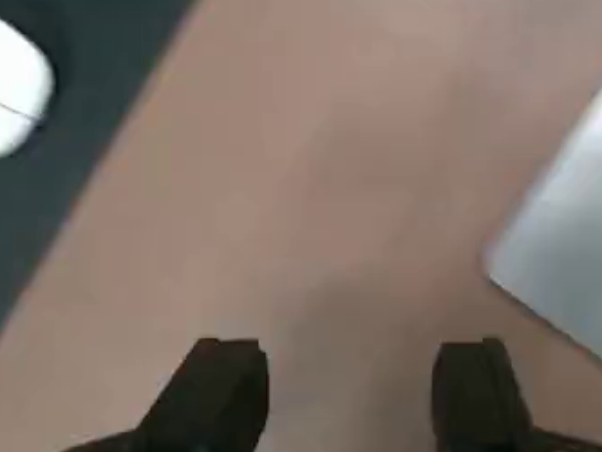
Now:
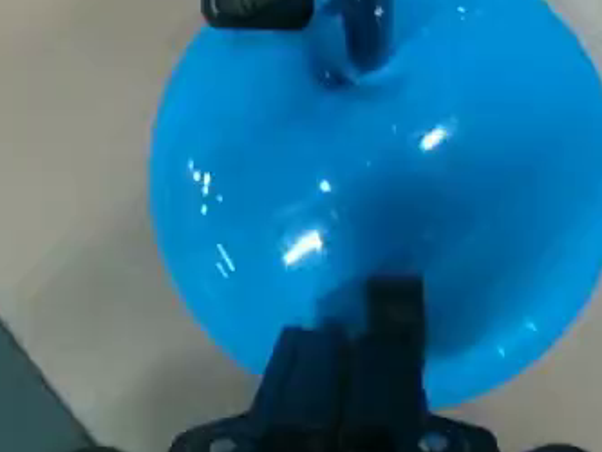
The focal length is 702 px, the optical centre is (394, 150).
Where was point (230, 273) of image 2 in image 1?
out of view
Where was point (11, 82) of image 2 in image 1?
out of view
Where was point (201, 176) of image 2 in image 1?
out of view
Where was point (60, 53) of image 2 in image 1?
out of view
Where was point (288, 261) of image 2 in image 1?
out of view
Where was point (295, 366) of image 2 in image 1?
on the gripper
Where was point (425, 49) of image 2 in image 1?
out of view
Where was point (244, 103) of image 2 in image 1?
out of view
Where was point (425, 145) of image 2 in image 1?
out of view
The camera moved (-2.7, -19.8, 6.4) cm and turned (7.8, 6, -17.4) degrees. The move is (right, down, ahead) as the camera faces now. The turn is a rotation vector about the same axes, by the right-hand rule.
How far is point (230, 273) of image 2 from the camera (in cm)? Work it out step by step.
Same point in image 1: out of view, so can't triangulate
Estimated depth: about 19.8 cm
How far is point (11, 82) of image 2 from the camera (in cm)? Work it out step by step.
Same point in image 1: out of view, so can't triangulate
Estimated depth: about 21.4 cm
